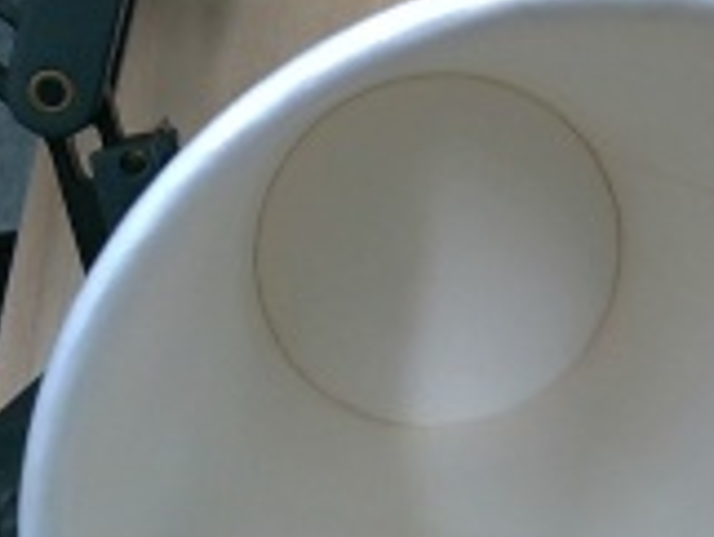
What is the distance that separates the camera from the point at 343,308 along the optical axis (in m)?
0.129

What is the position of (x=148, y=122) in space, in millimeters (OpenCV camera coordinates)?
(-53, -37, 259)

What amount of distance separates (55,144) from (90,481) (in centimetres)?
6.5

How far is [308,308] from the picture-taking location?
129mm

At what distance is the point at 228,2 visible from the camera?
281 millimetres

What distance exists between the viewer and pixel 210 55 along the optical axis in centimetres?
27.0

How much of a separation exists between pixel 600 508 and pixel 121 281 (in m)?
0.064

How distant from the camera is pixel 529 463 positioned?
115mm

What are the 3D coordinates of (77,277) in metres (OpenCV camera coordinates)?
(-0.064, 0.002, 0.233)

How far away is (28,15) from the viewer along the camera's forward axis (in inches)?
4.44

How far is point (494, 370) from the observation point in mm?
128

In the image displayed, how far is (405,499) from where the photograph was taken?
4.37 inches

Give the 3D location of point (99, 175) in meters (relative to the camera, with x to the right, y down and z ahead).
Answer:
(-0.030, -0.011, 0.118)

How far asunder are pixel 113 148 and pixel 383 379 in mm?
45

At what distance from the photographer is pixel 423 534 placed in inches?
4.11
